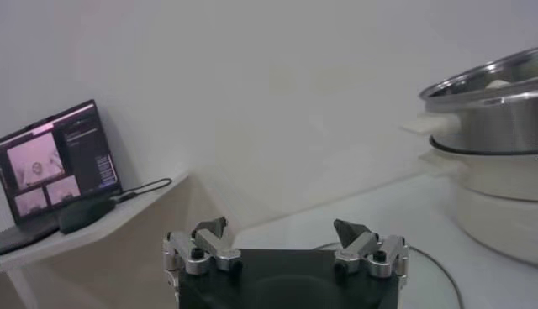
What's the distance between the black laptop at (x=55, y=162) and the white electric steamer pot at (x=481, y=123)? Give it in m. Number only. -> 0.927
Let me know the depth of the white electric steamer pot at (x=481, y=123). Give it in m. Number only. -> 0.298
